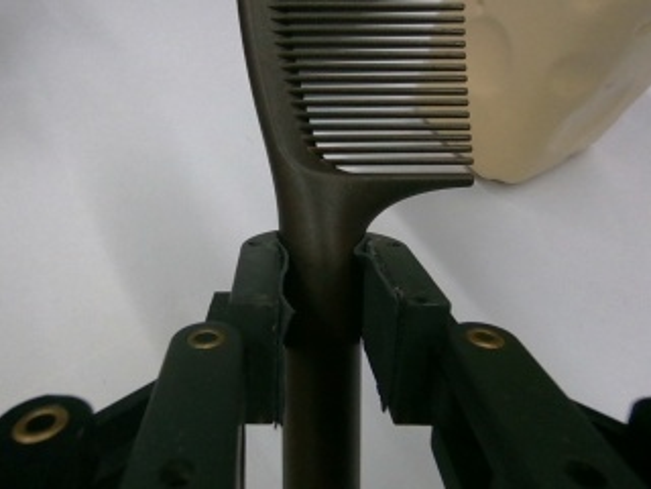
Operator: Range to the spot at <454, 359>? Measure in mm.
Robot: 68 mm.
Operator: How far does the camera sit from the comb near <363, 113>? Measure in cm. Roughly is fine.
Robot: The depth is 9 cm.
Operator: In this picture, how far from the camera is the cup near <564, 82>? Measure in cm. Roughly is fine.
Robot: Roughly 17 cm.
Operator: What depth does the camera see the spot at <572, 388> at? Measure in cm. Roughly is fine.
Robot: Its depth is about 20 cm.
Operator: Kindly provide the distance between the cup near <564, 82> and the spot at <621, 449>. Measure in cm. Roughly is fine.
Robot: ~15 cm
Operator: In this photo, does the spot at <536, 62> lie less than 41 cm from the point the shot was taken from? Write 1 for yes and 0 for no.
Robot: 1
